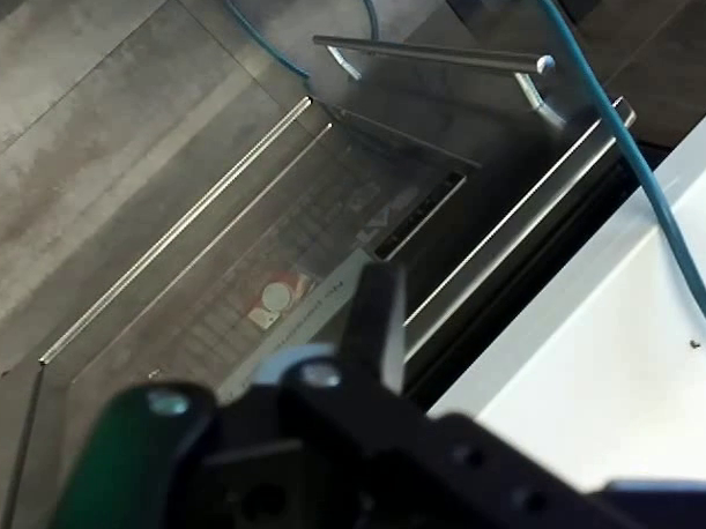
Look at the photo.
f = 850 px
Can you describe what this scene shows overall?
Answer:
The camera looks down past a blurry dark gripper at a glass-fronted appliance door with a metal bar handle, which appears to be hanging open. A grey-brown floor lies beyond it, and a white surface fills the lower right. Thin blue cabling crosses the upper part of the view.
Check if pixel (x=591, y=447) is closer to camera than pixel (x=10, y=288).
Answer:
Yes.
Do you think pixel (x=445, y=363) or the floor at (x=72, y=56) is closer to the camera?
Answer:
Pixel (x=445, y=363).
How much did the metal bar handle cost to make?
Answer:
The photo can't show what the handle cost to make.
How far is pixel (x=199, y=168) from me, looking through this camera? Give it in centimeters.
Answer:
120.6 cm.
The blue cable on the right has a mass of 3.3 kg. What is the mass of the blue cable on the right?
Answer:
3.3 kg
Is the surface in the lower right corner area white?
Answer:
Yes, it's white.
